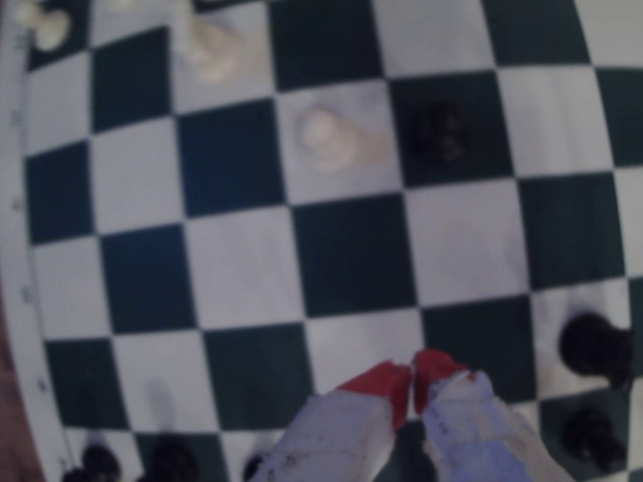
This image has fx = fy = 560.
Query: How far into the scene is the spot at pixel 340,227, counting from the camera? Report lengths in cm.
Result: 17.4 centimetres
Query: Measure how far the spot at pixel 404,290 and the spot at pixel 485,156 are from each other. Report lengths in cm.
Result: 5.0 centimetres
Query: Can you tell how far the spot at pixel 218,317 is from the camera? Report lengths in cm.
Result: 17.9 centimetres
Query: If I'm looking through this camera, how far away is the spot at pixel 404,290? Report lengths in cm.
Result: 17.2 centimetres
Query: What's the length of the vector from the spot at pixel 218,317 to the spot at pixel 340,227? Report lengths in cm.
Result: 5.1 centimetres
Query: How far does the spot at pixel 69,53 lie from the point of view of this shot? Report lengths in cm.
Result: 18.5 centimetres
Query: What's the spatial distance between the spot at pixel 248,226 and the spot at pixel 457,120? Report lengths in cm.
Result: 7.4 centimetres
Query: Has the spot at pixel 457,120 got more than 33 centimetres of space between it and the camera? Reply YES or NO.
Result: NO
